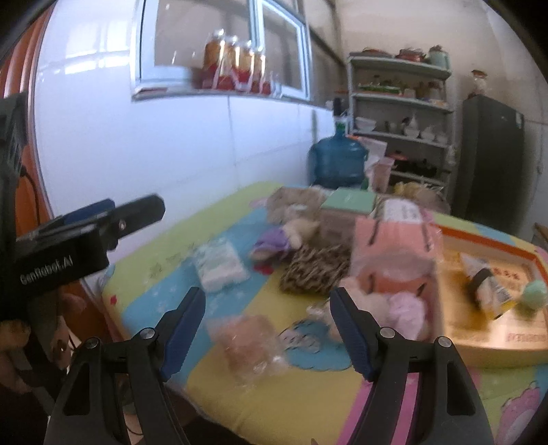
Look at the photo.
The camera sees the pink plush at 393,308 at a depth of 6 inches.
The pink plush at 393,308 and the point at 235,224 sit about 12 inches from each other.
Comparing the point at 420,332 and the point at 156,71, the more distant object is the point at 156,71.
